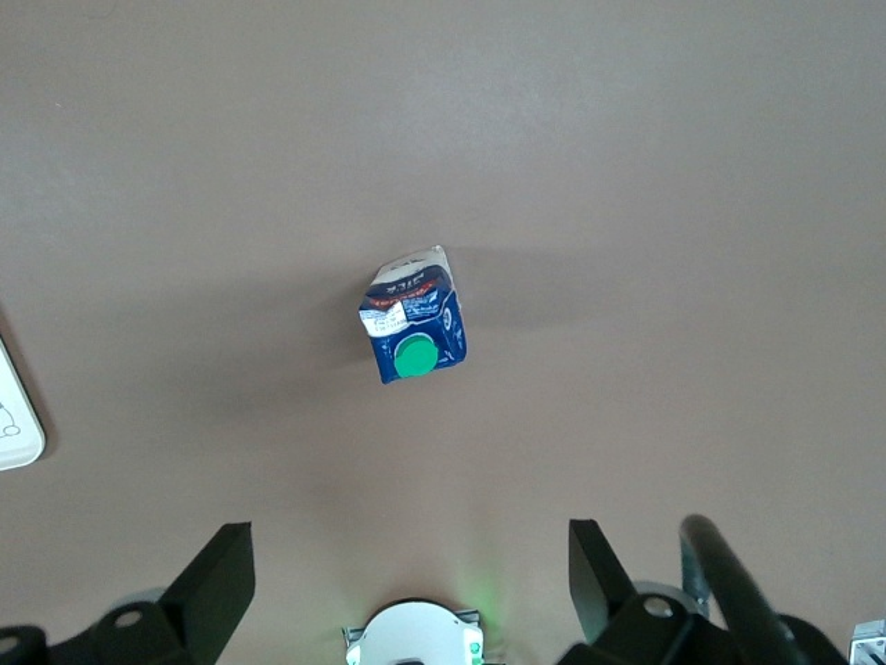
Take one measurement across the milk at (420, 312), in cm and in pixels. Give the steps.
True size ≈ 8.0 cm
Edges: (366, 329), (459, 301)
Size in the image = √((459 - 366)² + (329 - 301)²) = 97 px
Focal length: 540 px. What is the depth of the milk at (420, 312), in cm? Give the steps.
Depth = focal length · true size / size in the image = 540 · 8.0 / 97 = 44.5 cm
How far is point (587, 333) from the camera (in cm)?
62.5
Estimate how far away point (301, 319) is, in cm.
60.4
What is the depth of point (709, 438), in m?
0.671
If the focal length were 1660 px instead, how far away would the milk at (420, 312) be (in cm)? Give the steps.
Depth = focal length · true size / size in the image = 1660 · 8.0 / 97 = 136.9 cm
